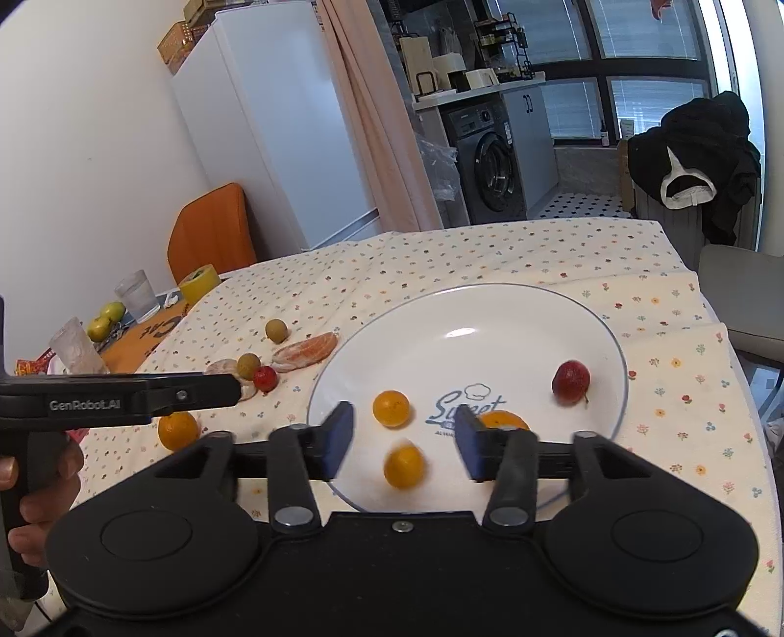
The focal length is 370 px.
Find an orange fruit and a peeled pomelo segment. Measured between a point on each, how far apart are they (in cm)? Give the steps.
Orange fruit: pixel (178, 429), depth ~ 27.7 cm
Peeled pomelo segment: pixel (300, 355), depth ~ 33.5 cm
Offset in the image plane ~ 12.7 cm
Depth offset = 33.5 - 27.7 = 5.8 cm
Straight-line distance = sqrt(offset in the image plane**2 + depth offset**2) = sqrt(12.7**2 + 5.8**2) = 14.0 cm
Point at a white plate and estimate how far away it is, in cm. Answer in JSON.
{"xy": [488, 346], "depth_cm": 27.5}
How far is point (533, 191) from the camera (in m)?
2.133
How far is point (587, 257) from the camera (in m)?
0.351
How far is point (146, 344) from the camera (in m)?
0.551
